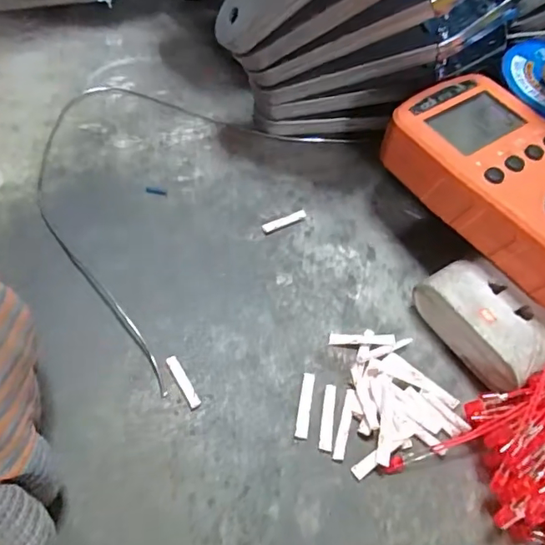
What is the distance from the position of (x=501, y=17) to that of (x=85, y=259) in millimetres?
241

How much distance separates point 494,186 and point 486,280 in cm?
4.5

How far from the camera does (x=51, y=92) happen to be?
1.056ft

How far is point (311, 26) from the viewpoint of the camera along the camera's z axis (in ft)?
0.82

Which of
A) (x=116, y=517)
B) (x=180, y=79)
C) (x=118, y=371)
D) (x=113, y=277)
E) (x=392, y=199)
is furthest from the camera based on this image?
(x=180, y=79)

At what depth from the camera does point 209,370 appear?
237 mm

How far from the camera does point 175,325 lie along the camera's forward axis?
24.8 centimetres

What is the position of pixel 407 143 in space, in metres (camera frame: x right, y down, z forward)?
(0.065, -0.062, 0.250)

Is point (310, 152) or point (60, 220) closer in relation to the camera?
point (60, 220)

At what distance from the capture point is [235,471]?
0.716 feet

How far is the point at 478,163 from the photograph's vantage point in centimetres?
23.7

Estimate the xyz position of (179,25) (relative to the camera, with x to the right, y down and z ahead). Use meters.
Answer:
(-0.067, -0.176, 0.367)

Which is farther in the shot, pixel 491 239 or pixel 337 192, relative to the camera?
pixel 337 192

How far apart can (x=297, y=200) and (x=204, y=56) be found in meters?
0.13

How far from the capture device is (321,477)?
0.721 feet

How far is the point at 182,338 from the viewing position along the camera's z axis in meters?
0.24

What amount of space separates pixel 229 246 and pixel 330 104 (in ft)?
0.34

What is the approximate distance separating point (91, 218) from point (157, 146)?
62 mm

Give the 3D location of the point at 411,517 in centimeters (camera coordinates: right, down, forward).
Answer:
(5.7, 10.1, 21.6)

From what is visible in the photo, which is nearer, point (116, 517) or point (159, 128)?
point (116, 517)

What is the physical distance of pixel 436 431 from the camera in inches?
9.09

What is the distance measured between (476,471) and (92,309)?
0.19 metres

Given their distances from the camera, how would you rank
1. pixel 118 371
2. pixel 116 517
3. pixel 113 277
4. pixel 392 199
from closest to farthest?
pixel 116 517
pixel 118 371
pixel 113 277
pixel 392 199
